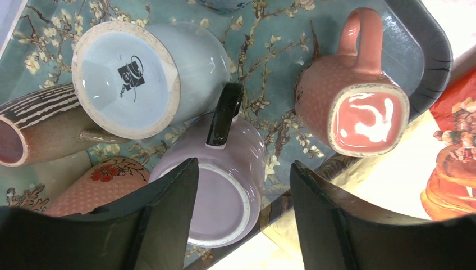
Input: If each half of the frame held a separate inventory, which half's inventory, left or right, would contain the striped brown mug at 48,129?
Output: left
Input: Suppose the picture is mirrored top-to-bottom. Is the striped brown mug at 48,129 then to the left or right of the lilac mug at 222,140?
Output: left
